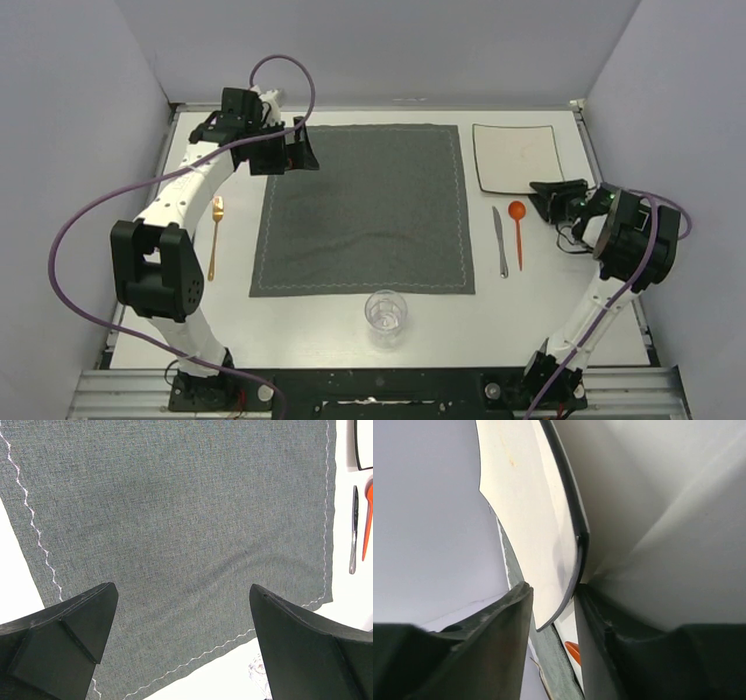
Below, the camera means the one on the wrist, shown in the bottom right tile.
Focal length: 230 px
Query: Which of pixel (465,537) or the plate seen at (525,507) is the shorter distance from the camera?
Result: Pretty sure it's the plate seen at (525,507).
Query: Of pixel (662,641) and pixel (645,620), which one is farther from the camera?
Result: Pixel (645,620) sits farther back.
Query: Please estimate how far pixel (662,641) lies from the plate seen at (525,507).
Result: I'd say 0.14m.
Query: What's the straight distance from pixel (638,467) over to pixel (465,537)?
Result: Roughly 0.61m.
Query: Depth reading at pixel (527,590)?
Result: I'd say 0.13m.
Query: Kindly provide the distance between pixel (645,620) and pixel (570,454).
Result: About 0.08m, straight-line.
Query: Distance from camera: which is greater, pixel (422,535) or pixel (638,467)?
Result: Pixel (422,535).
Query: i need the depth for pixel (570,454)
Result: 0.11m from the camera.
